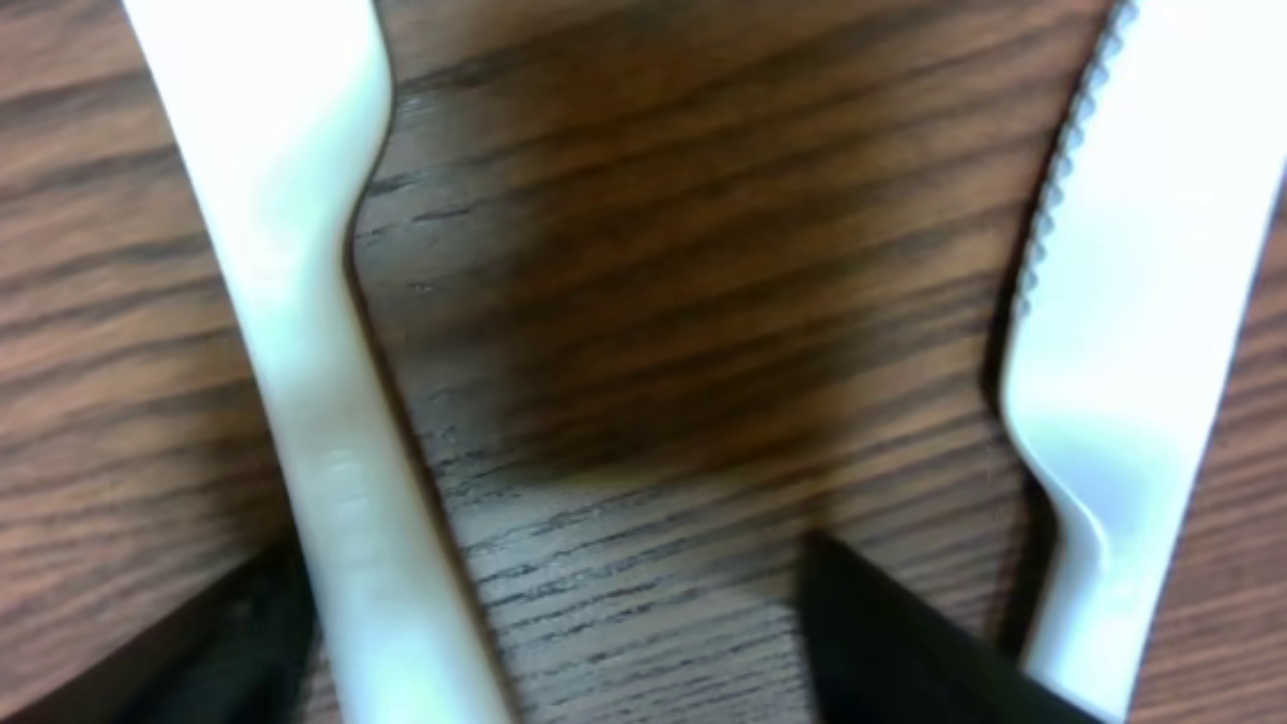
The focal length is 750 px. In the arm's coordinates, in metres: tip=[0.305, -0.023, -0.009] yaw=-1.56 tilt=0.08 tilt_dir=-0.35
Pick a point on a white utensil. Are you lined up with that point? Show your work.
White utensil: at (1152, 226)
Where the gripper would land: (543, 573)
Offset right in the picture ≈ 0.065 m
Offset up in the picture ≈ 0.047 m
Picture right, in the arm's axes = (cos(yaw), sin(yaw)) = (cos(-1.56), sin(-1.56)) = (0.011, -1.000)
Picture up, in the arm's axes = (-sin(yaw), cos(yaw)) = (1.000, 0.011)
Move = offset right × picture right + offset up × picture up = 0.065 × (0.011, -1.000) + 0.047 × (1.000, 0.011) = (0.048, -0.064) m
New position = tip + move = (0.305, -0.023) + (0.048, -0.064) = (0.353, -0.087) m
Length of the move = √(0.048² + (-0.064)²) = 0.080 m
Lined up (within 0.02 m)? 0.080 ≥ 0.02, so no
